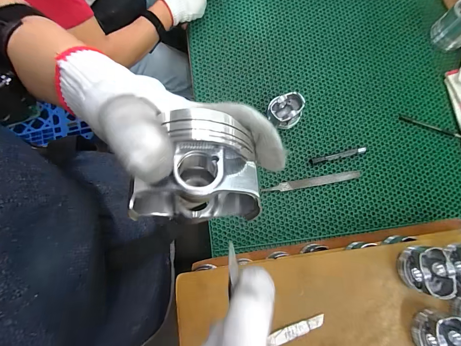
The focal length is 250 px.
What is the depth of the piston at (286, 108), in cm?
62.1
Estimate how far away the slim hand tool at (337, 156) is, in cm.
61.2
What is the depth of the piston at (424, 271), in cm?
45.0
